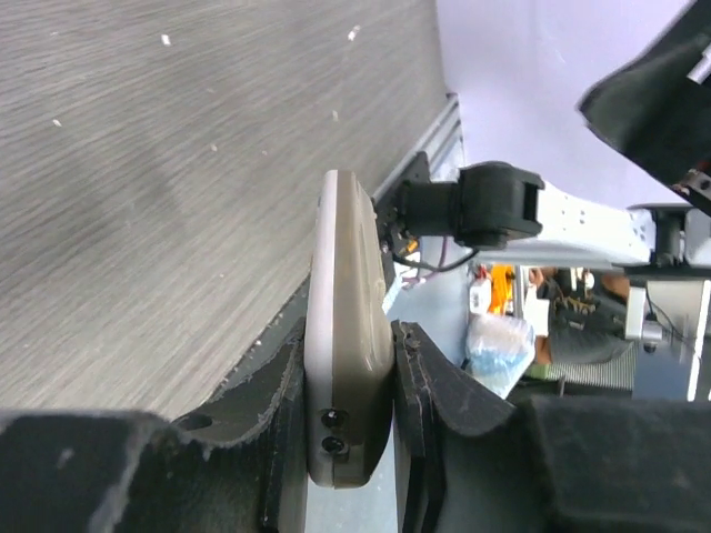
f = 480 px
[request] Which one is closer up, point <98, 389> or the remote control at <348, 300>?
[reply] Going with the remote control at <348, 300>.
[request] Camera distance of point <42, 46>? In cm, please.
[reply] It's about 20.0 centimetres away.
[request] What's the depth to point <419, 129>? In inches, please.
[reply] Roughly 24.5 inches.
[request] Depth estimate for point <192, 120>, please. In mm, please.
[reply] Roughly 275 millimetres.
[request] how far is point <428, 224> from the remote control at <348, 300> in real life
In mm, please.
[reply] Straight line: 427 millimetres.
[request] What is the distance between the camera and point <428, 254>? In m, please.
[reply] 0.654 metres, roughly.
